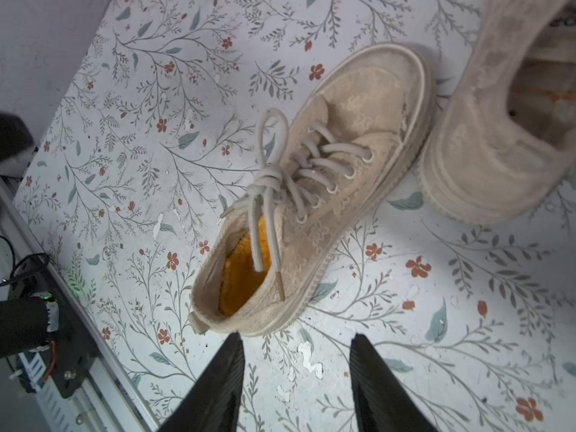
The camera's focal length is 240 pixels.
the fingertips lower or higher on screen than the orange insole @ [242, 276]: lower
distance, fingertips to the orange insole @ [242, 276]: 9.5 centimeters
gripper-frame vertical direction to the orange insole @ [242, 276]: down
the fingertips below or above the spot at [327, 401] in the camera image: above
